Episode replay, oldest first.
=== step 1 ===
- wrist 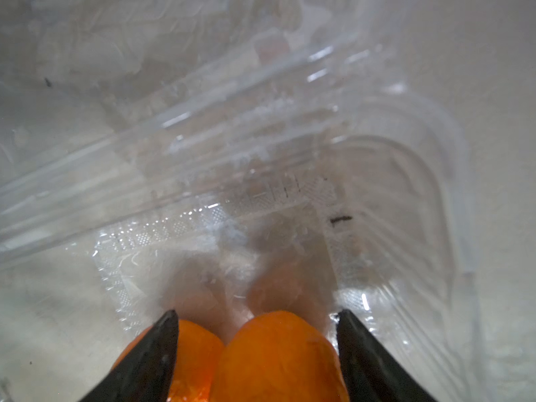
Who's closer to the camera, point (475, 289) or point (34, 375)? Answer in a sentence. Point (475, 289) is in front.
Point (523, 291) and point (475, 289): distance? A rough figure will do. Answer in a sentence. I'd say 18 millimeters.
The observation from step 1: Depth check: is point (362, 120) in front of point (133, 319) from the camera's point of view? yes
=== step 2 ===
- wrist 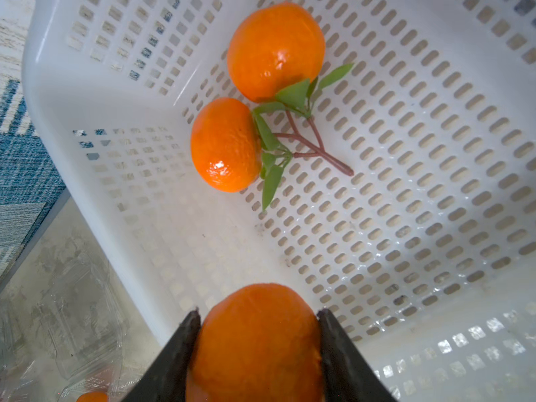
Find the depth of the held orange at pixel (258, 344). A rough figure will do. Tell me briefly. Looks like 80 millimeters.
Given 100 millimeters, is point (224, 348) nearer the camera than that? yes
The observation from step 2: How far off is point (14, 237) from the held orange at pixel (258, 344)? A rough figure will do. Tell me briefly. Estimated: 537 millimeters.
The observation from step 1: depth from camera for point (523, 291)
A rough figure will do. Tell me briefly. Depth: 102 millimeters.
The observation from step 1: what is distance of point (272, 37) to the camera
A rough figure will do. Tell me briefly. Estimated at 93 millimeters.
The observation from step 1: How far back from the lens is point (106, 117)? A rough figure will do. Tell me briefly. Depth: 110 millimeters.
